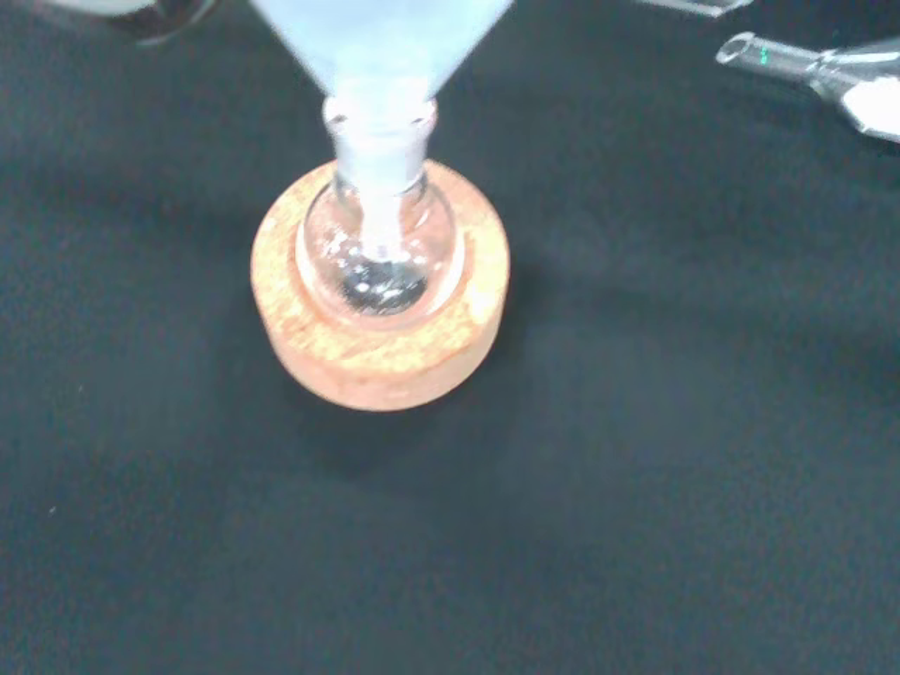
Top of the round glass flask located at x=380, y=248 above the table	9.9 cm
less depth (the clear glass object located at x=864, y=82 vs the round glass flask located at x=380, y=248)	The round glass flask
